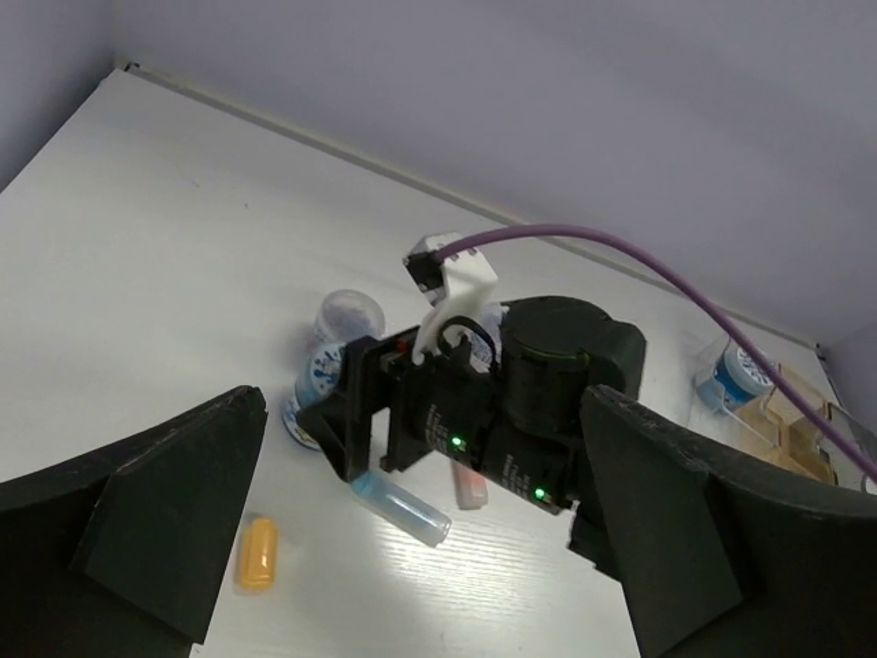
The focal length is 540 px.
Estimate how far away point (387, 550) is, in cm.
41.1
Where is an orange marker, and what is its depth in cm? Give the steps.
Pixel: (256, 561)
Opposite edges: (254, 590), (260, 518)
Size in pixels = sqrt((260 - 254)^2 + (590 - 518)^2) = 72 px
Real size ≈ 4.6 cm
Depth = focal length * real size / size in pixels = 540 * 4.6 / 72 = 34.5 cm
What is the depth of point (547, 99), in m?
0.630
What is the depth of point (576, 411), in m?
0.257
